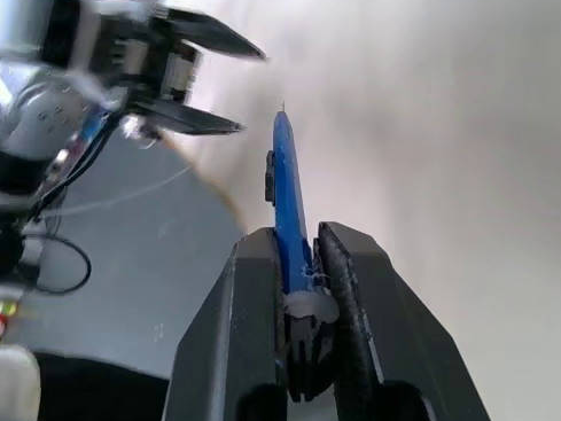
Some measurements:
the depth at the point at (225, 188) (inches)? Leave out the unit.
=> 11.4
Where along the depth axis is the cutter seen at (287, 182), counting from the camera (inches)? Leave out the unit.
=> 4.1
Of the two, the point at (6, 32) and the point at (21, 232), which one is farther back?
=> point at (21, 232)
